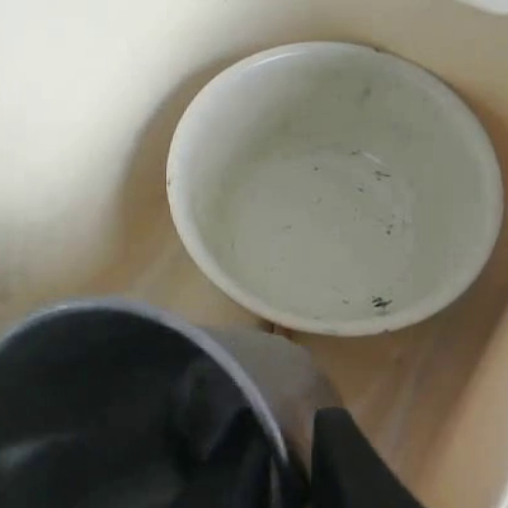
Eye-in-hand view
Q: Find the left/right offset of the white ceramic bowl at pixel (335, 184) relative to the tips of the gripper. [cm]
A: 2.3 centimeters right
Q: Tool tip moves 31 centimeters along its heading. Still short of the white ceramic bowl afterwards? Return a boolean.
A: False
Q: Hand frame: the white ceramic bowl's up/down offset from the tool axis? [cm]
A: 1.4 centimeters up
